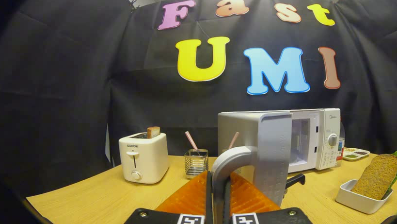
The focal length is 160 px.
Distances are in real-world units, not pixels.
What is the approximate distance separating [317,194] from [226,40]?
0.917m

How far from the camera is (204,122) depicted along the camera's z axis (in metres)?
0.800

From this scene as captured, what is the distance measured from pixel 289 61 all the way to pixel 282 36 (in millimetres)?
199

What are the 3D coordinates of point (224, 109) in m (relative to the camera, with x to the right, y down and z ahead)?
(0.129, -0.014, 0.782)

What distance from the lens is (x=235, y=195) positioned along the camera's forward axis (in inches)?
3.75

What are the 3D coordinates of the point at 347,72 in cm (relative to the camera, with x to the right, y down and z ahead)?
(89.7, -27.9, 61.8)

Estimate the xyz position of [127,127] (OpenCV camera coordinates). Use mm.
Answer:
(-431, 106, 885)

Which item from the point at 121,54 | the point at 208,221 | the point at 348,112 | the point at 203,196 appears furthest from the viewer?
the point at 121,54

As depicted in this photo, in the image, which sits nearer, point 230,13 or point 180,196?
point 180,196

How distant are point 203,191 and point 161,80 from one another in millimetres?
828

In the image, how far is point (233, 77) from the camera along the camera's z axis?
0.778 meters

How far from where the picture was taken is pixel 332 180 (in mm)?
299

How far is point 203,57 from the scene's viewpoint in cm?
82.6

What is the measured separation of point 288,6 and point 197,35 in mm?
734

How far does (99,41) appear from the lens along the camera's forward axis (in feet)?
2.453

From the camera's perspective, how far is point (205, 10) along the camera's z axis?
2.948 feet

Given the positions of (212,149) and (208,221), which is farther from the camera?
(212,149)

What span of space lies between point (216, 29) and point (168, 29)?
0.320m

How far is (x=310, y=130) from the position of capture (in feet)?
1.308

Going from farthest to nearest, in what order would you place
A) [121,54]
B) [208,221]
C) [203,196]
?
1. [121,54]
2. [203,196]
3. [208,221]

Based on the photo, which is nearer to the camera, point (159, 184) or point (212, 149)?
point (159, 184)

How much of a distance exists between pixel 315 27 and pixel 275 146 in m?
1.138

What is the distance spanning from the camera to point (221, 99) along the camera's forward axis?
78.7 centimetres
